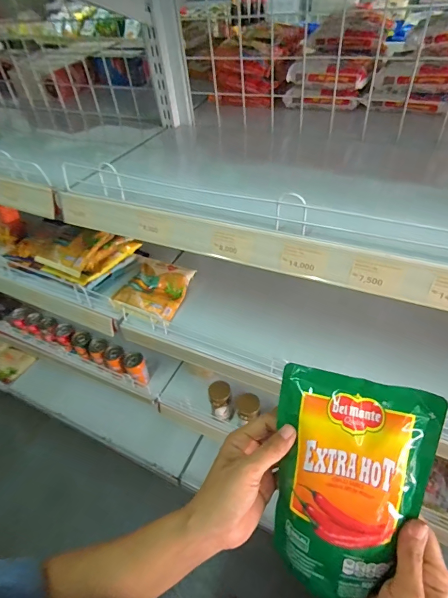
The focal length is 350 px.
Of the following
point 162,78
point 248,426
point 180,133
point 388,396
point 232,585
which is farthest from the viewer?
point 232,585

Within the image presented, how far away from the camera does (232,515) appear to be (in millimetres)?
299

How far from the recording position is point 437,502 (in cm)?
70.4

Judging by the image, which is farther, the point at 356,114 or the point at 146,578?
the point at 356,114

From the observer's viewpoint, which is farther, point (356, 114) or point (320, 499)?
point (356, 114)

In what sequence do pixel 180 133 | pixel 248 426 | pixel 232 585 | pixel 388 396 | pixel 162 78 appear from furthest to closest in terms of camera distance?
pixel 232 585 → pixel 180 133 → pixel 162 78 → pixel 248 426 → pixel 388 396

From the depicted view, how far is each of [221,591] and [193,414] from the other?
76.8 centimetres

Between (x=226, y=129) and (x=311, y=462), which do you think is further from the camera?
(x=226, y=129)

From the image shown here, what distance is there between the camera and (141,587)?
31.3cm

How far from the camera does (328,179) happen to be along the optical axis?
670mm

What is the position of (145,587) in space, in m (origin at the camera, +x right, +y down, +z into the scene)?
(-0.070, 0.257, 0.313)

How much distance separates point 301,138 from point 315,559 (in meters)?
0.663

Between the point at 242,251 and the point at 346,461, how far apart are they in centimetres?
23.3

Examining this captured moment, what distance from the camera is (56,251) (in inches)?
28.82

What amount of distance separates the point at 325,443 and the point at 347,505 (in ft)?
0.169

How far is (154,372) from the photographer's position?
1.008m

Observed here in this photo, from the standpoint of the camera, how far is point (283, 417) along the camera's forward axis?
1.073 feet

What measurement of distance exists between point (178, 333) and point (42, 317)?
643 millimetres

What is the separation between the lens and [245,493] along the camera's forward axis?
302 millimetres

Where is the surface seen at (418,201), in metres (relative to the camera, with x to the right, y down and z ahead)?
(0.347, -0.173, 0.624)

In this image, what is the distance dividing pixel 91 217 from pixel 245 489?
39.0cm

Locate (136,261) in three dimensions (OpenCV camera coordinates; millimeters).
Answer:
(-204, -88, 820)

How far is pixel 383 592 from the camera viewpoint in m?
0.286
